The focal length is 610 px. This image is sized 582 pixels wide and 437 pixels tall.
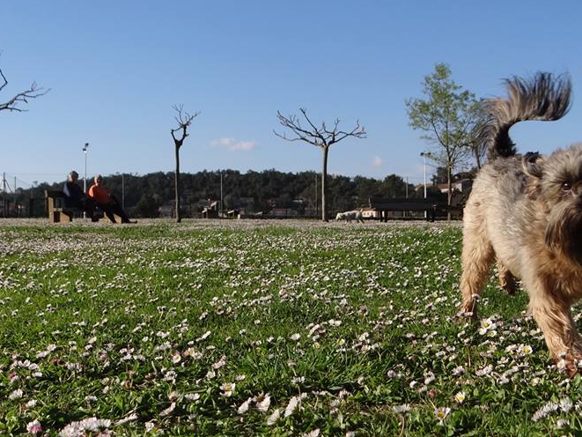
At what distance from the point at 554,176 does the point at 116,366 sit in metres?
3.65

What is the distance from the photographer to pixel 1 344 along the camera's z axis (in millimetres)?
5266

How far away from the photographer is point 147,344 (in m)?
5.01

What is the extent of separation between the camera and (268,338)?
16.4ft

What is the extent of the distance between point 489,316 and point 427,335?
41.6 inches

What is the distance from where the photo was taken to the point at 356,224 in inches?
1144

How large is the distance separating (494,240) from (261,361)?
3.03m

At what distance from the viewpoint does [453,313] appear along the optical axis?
233 inches

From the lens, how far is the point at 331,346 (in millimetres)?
4580

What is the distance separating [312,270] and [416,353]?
494 centimetres

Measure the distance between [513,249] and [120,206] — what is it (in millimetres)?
28619

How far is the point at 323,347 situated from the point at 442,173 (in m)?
44.7

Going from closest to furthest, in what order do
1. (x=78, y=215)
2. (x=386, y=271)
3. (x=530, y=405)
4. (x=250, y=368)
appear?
(x=530, y=405), (x=250, y=368), (x=386, y=271), (x=78, y=215)

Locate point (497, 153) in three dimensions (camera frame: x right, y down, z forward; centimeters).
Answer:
(253, -79, 737)

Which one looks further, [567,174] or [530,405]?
[567,174]

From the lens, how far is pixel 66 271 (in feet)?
33.2

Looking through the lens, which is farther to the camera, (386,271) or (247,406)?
(386,271)

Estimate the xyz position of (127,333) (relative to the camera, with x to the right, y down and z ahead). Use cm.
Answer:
(-148, 104, 551)

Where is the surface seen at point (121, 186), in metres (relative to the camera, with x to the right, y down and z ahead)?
(-18.34, -3.47, 66.35)

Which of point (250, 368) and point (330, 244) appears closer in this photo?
point (250, 368)

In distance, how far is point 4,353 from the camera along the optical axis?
4965 mm

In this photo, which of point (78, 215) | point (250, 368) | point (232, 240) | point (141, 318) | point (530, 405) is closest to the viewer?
point (530, 405)

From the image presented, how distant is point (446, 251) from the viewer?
36.7 feet
